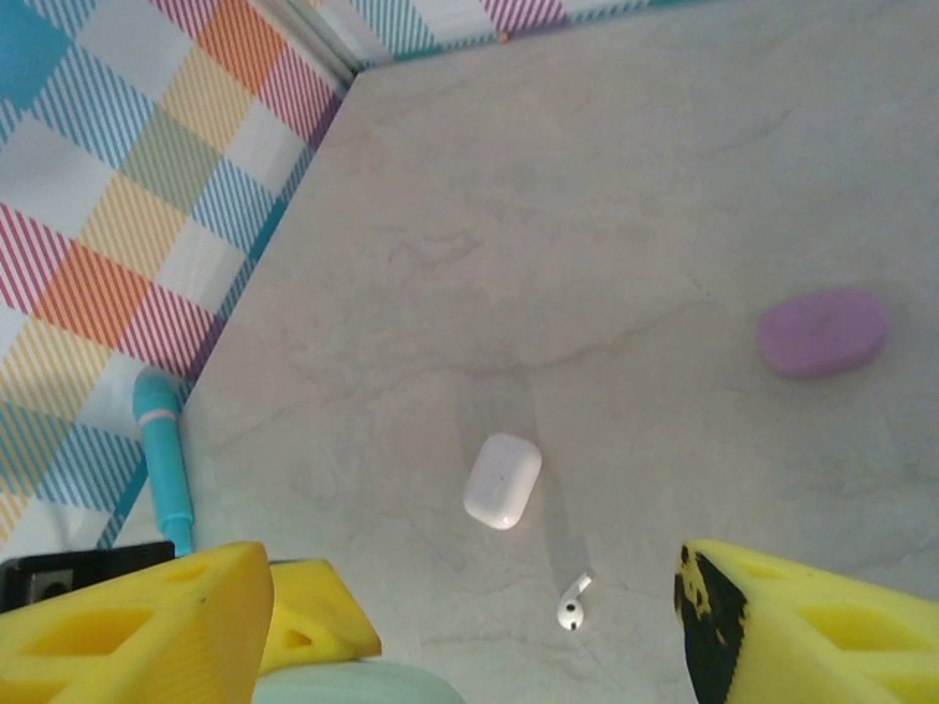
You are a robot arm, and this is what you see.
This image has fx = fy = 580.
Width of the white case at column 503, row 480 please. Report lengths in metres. 0.041 m.
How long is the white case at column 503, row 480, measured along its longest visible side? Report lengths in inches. 2.3 in.
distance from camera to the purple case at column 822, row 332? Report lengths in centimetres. 29.6 cm.
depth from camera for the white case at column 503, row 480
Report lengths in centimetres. 36.9 cm.
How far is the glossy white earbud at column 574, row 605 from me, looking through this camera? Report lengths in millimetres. 321 mm.
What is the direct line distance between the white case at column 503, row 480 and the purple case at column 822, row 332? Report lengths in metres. 0.198 m.
